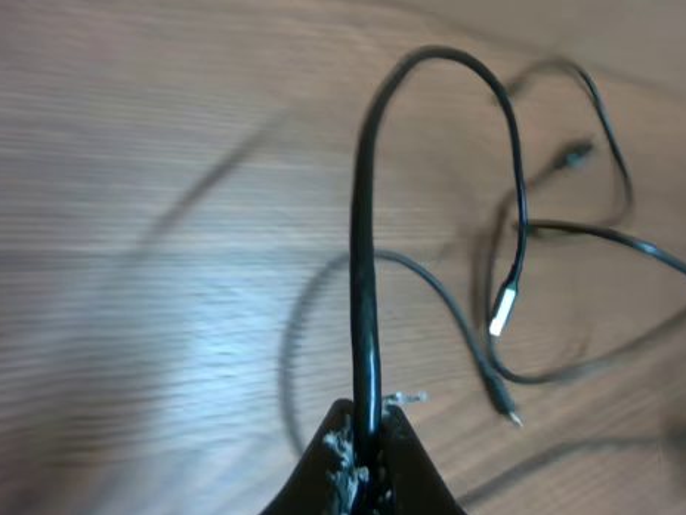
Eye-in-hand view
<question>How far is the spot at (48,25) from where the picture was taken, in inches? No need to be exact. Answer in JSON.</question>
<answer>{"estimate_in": 9}</answer>
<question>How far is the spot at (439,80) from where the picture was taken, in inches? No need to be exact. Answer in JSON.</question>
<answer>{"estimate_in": 13}</answer>
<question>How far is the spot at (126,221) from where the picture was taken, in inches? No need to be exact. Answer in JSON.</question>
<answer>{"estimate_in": 9}</answer>
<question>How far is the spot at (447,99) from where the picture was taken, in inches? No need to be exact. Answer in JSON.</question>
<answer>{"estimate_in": 13}</answer>
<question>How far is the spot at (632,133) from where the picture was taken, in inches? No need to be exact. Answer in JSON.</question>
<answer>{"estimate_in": 17}</answer>
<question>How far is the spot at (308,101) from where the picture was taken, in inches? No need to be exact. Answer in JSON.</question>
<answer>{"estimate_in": 11}</answer>
